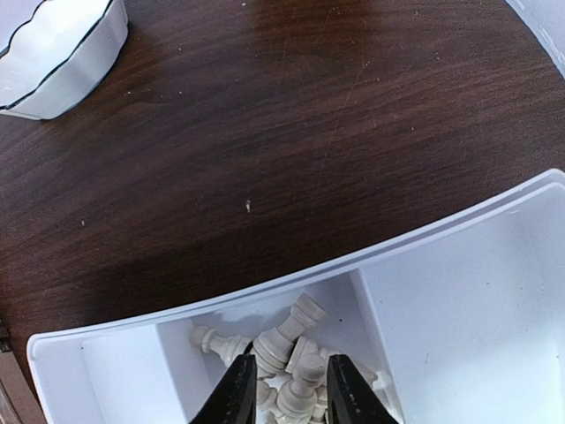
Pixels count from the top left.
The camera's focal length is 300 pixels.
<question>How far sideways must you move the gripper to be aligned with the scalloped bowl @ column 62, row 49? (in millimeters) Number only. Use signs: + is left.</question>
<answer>204</answer>
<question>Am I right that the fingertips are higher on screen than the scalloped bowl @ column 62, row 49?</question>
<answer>no</answer>
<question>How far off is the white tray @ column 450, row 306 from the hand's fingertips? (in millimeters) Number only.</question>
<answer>81</answer>
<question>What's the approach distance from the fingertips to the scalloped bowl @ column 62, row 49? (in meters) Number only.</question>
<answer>0.168</answer>
